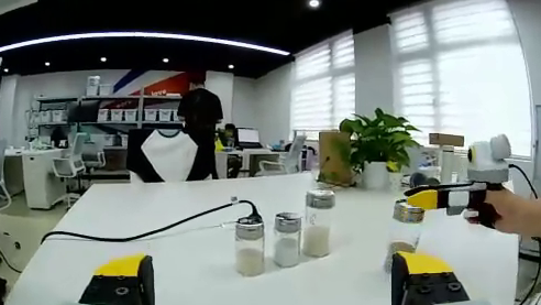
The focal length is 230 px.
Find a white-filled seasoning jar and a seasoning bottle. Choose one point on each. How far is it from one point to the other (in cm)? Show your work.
White-filled seasoning jar: pixel (249, 227), depth: about 32.9 cm
Seasoning bottle: pixel (319, 199), depth: about 39.4 cm
Gap in the image plane: about 12.0 cm
Depth gap = 39.4 - 32.9 = 6.5 cm
Distance = sqrt(gap in the image plane^2 + depth gap^2) = sqrt(12.0^2 + 6.5^2) = 13.6 cm
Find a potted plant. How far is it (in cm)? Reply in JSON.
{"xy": [381, 139], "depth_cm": 90.7}
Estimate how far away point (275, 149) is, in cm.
356.9
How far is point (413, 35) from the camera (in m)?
2.134
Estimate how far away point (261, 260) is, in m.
0.343
